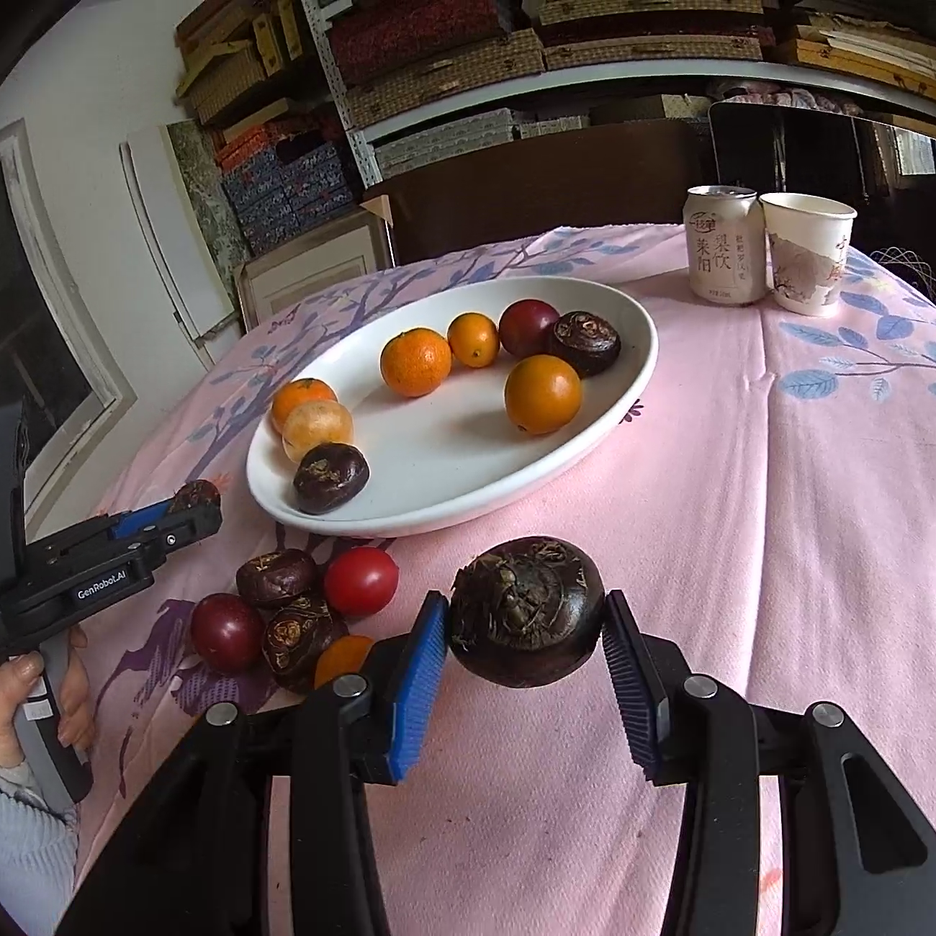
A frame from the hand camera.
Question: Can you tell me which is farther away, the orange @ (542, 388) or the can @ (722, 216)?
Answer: the can

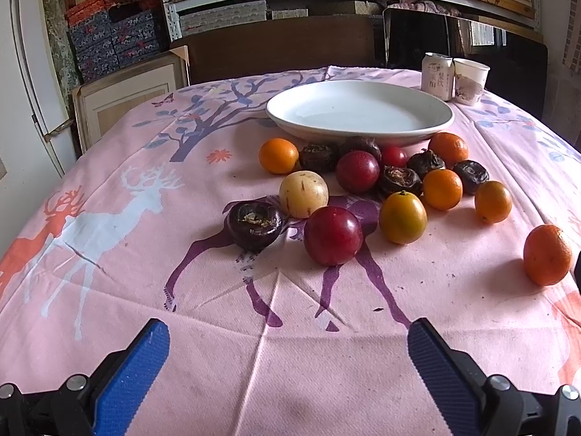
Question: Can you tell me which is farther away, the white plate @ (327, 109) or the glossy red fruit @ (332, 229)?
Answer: the white plate

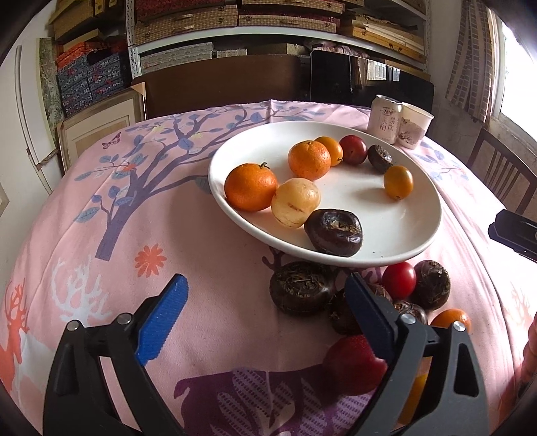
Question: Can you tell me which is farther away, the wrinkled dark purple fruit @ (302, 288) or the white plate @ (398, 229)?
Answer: the white plate

